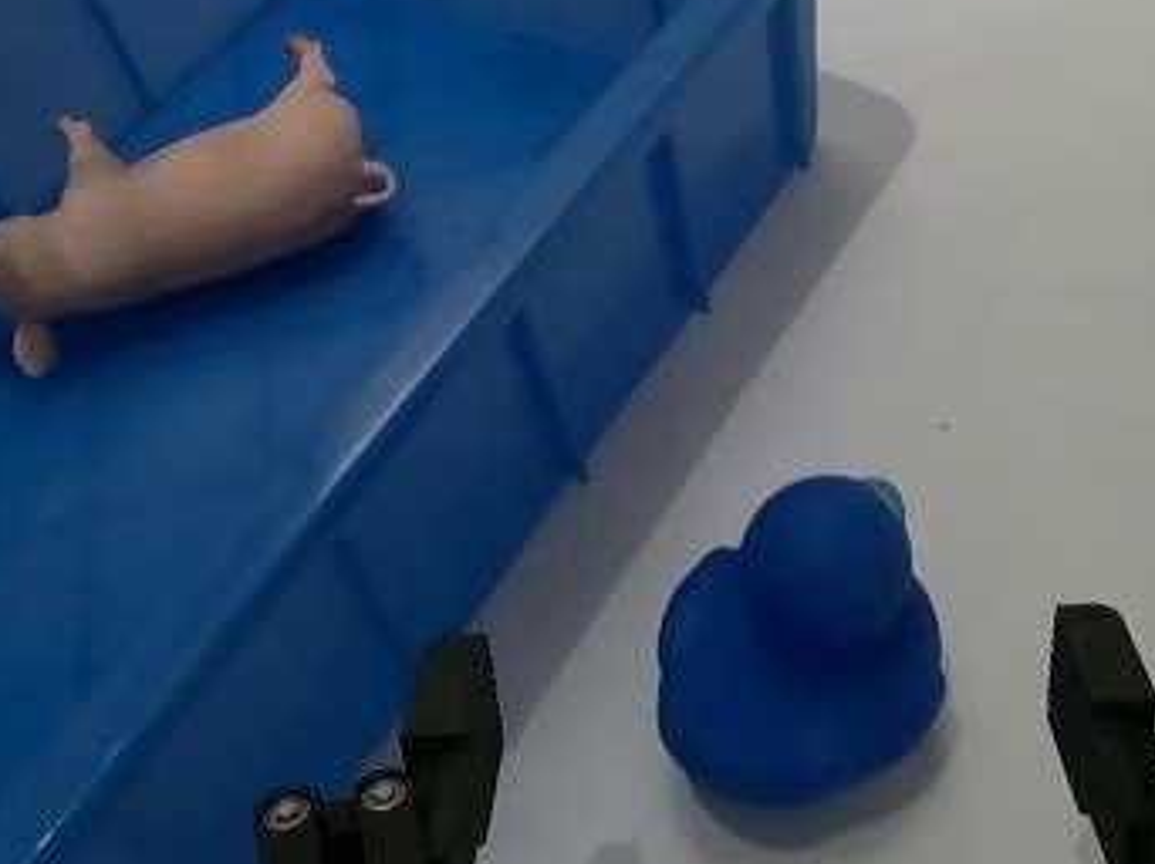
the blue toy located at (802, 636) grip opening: 4.4 cm
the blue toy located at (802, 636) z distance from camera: 19.7 cm
